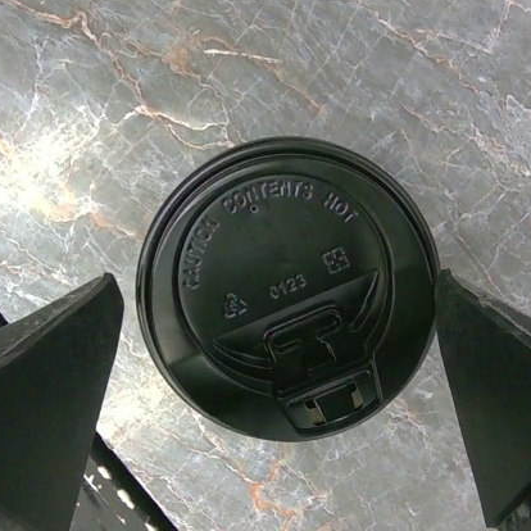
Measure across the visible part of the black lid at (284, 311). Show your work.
Actual span ≈ 8.4 cm
Edge pixels: (274, 438), (298, 138)
Span in pixels = √((298 - 274)² + (438 - 138)²) = 301 px
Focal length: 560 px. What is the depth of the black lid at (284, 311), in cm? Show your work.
Depth = focal length × actual span / span in pixels = 560 × 8.4 / 301 = 15.6 cm
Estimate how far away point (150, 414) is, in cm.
26.1
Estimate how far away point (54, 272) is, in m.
0.254
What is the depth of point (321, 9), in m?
0.248
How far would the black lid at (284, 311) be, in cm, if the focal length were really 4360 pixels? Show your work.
Depth = focal length × actual span / span in pixels = 4360 × 8.4 / 301 = 121.7 cm
